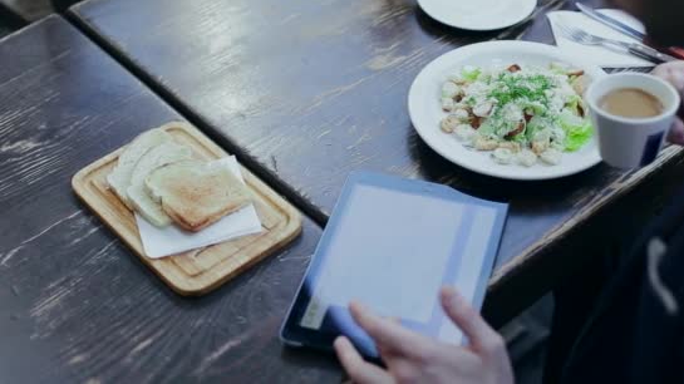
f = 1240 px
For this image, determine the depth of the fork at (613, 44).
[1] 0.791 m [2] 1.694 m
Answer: 2
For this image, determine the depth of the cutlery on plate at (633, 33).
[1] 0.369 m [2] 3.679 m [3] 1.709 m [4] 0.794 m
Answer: 3
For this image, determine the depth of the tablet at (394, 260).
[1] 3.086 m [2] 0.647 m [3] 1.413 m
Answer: 3
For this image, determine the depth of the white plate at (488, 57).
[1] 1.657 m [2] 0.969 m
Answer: 1
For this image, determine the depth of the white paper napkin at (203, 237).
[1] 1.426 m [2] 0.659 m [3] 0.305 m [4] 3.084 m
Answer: 1
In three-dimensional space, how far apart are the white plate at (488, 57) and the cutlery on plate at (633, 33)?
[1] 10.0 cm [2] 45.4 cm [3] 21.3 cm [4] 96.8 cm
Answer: 3
